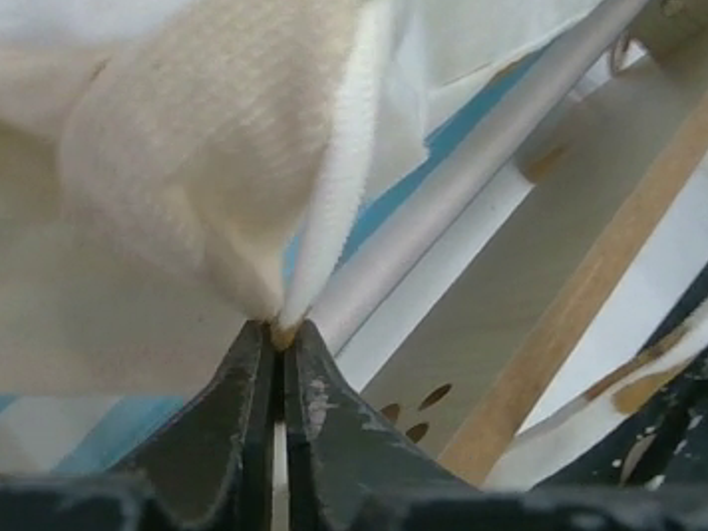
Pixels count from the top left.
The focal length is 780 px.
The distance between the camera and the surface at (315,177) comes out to 112 mm.
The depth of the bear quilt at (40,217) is 135 mm.
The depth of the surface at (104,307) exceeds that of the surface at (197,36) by 51 mm.
